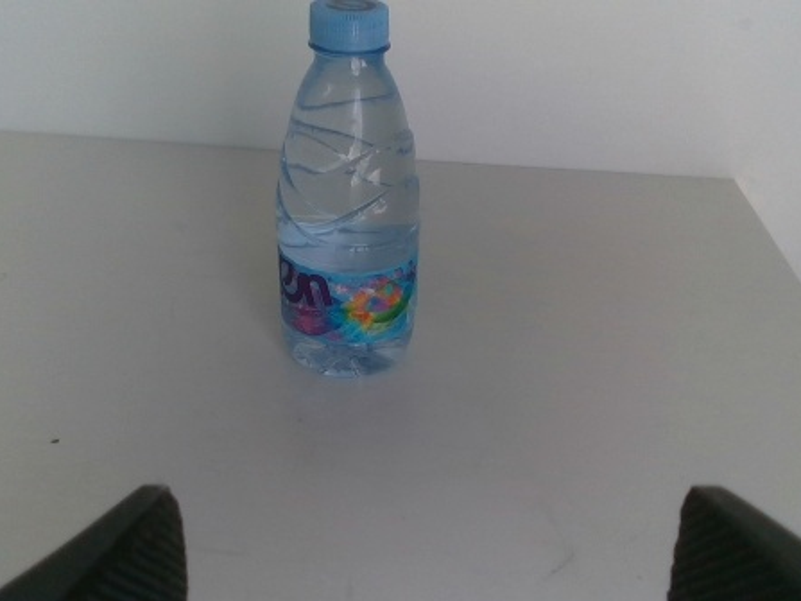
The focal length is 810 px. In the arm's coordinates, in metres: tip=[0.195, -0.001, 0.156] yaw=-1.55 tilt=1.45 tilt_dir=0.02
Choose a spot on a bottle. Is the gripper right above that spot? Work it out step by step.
Bottle: at (348, 180)
Spot straight below the gripper: below the image
Error right in the image ≈ -0.024 m
Error up in the image ≈ 0.236 m
Image right, in the arm's axes = (cos(yaw), sin(yaw)) = (cos(-1.55), sin(-1.55)) = (0.021, -1.000)
Image up, in the arm's axes = (-sin(yaw), cos(yaw)) = (1.000, 0.021)
Move = error right * image right + error up * image up = -0.024 * (0.021, -1.000) + 0.236 * (1.000, 0.021) = (0.235, 0.029) m
Goal = tip + move = (0.195, -0.001) + (0.235, 0.029) = (0.430, 0.028) m
Length of the move = sqrt(0.235^2 + 0.029^2) = 0.237 m
Lined up (within 0.02 m)? 0.237 >= 0.02, so no
